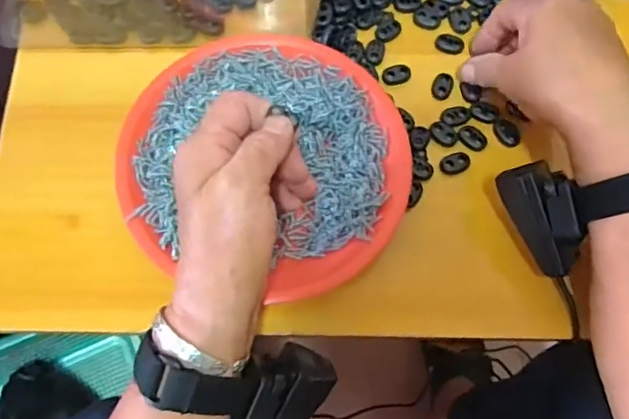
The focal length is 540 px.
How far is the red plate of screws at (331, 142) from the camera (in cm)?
37.7
